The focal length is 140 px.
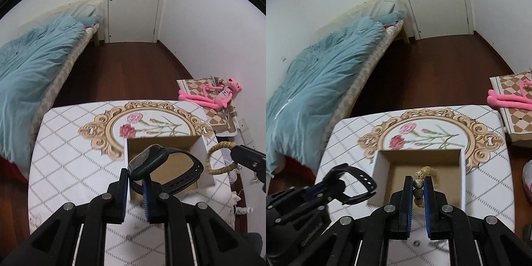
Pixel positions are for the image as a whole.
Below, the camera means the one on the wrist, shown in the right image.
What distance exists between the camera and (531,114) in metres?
0.48

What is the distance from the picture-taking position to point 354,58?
0.70 meters

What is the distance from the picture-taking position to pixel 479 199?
0.24m

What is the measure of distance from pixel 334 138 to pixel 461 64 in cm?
133.9

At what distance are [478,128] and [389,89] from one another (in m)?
1.11

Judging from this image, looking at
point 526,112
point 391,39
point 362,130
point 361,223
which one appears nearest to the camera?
point 361,223

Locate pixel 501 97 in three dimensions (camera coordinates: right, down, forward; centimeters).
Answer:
(52.5, -19.8, 59.1)

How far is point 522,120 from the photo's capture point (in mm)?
498

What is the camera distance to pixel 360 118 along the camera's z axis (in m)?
0.50

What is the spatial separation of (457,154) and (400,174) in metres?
0.14

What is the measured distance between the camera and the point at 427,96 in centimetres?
109.8

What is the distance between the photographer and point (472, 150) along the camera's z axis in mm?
302

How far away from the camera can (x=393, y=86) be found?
132.7 centimetres

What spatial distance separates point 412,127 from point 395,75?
1.21 metres

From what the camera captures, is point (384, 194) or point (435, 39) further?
point (435, 39)

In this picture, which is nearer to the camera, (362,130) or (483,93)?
(362,130)

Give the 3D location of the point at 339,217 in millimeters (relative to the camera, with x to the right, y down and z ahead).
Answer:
(-171, 223, 317)
